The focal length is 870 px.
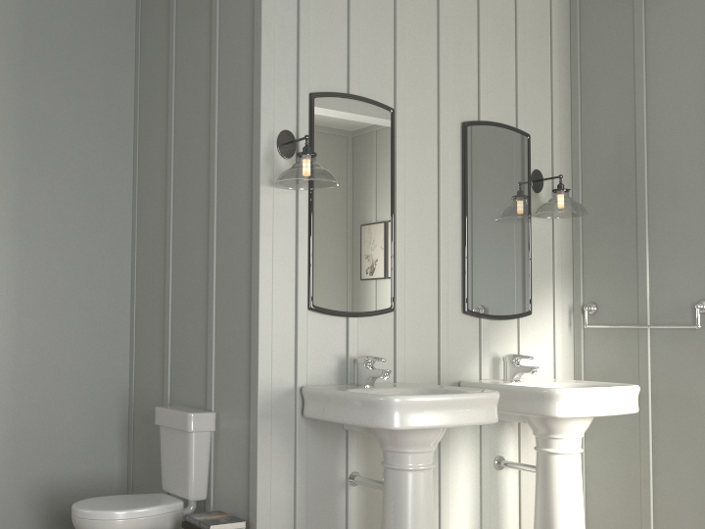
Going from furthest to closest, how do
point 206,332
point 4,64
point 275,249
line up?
point 4,64 → point 206,332 → point 275,249

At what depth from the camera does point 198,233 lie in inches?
141

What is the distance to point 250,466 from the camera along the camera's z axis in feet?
10.3

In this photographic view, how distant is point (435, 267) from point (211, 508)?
1.35 meters

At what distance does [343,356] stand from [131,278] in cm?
128

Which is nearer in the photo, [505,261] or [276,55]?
[276,55]

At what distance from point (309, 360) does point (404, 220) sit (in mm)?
733

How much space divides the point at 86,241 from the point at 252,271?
1169 millimetres

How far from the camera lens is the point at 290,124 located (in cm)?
329

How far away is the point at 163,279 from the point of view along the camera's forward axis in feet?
12.5

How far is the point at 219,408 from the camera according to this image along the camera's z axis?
336cm

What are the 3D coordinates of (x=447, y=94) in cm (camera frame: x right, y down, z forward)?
(41, -73, 380)

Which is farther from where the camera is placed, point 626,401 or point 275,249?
point 626,401

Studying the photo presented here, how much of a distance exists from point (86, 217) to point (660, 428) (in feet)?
8.95

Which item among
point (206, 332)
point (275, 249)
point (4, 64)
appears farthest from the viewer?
point (4, 64)

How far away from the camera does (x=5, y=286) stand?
12.2 ft

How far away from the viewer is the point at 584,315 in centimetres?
420

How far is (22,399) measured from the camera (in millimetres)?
3731

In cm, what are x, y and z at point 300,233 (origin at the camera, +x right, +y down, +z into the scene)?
(-20, -12, 327)

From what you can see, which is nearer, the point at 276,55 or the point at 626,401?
the point at 276,55

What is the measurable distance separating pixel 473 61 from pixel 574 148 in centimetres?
73

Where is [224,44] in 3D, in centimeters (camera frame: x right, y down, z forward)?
(-51, -88, 346)

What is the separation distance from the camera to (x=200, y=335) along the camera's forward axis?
11.5ft
